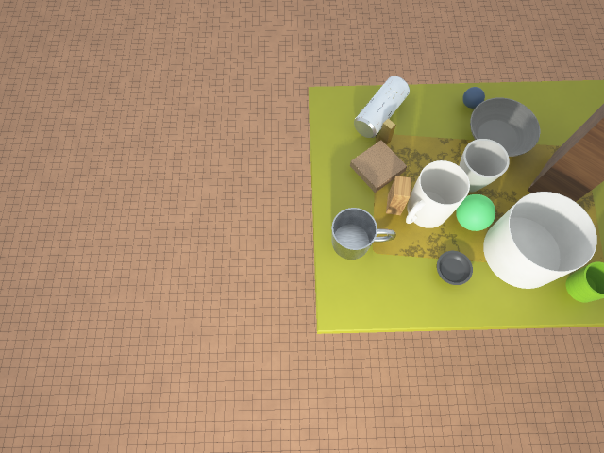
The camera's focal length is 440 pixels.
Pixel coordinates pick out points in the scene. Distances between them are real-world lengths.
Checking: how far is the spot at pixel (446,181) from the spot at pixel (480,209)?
approximately 7.9 centimetres
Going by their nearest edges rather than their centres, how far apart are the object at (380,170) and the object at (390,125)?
approximately 0.7 centimetres
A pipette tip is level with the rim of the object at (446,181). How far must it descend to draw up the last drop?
approximately 10.7 centimetres
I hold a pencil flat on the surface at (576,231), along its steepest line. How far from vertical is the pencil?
approximately 0 deg
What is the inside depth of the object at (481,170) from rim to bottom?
approximately 8.1 centimetres
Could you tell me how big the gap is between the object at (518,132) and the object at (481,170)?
approximately 2.2 centimetres
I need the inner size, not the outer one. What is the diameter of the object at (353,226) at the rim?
approximately 7.3 centimetres
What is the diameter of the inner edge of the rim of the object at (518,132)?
approximately 13.0 centimetres
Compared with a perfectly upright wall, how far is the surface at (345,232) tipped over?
approximately 90 deg
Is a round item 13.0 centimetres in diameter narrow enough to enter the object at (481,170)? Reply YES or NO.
NO
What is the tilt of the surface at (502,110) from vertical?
approximately 41 deg
